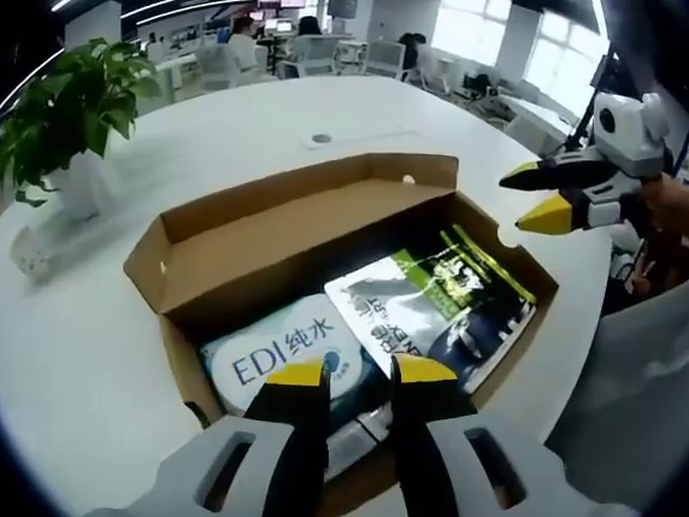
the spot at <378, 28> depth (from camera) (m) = 4.08
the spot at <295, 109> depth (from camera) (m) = 0.58
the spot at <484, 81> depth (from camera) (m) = 3.10
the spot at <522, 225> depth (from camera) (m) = 0.16
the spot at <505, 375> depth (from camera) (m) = 0.13
